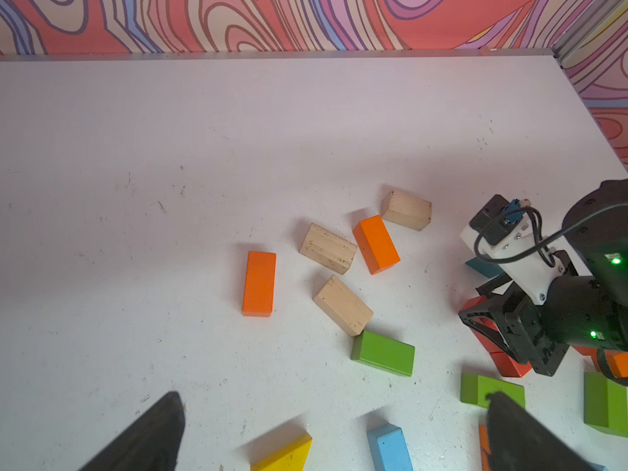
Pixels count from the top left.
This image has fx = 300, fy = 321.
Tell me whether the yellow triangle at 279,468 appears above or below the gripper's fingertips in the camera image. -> Below.
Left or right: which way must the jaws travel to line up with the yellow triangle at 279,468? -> Left.
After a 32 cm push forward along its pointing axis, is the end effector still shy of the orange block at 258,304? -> No.
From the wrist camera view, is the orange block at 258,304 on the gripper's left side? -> Yes.
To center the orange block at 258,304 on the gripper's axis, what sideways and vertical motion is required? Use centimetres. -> 7.2 cm left and 10.6 cm down.
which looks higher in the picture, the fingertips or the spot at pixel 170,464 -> The fingertips.
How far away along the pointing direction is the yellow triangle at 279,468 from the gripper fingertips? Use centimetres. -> Approx. 8.8 cm.
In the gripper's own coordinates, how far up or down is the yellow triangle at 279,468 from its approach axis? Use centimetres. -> 19.9 cm down.
